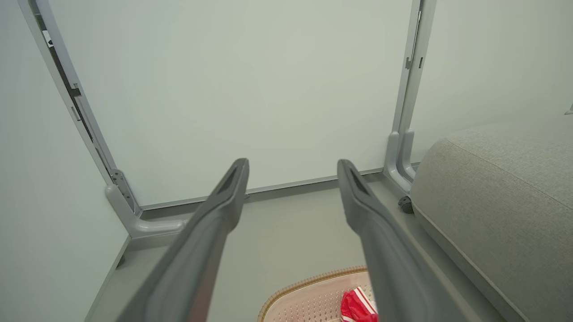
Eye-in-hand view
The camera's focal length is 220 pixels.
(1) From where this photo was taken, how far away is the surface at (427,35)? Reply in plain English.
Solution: The camera sees the surface at (427,35) at a depth of 685 millimeters.
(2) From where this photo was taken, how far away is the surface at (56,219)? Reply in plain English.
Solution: The camera sees the surface at (56,219) at a depth of 405 millimeters.
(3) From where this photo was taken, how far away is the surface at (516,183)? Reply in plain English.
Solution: The camera sees the surface at (516,183) at a depth of 394 millimeters.
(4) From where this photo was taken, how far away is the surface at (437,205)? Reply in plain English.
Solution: The camera sees the surface at (437,205) at a depth of 556 millimeters.
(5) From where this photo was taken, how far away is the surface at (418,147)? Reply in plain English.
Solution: The camera sees the surface at (418,147) at a depth of 890 millimeters.
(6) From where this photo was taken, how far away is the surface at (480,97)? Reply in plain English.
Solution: The camera sees the surface at (480,97) at a depth of 831 millimeters.
